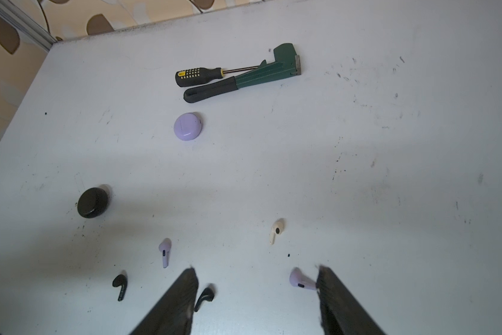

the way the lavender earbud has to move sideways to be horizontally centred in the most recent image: right.
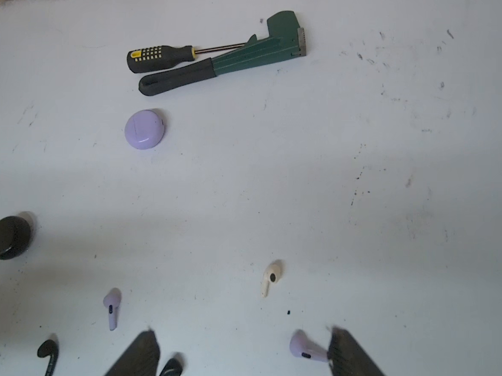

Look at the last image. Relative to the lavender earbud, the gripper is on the right.
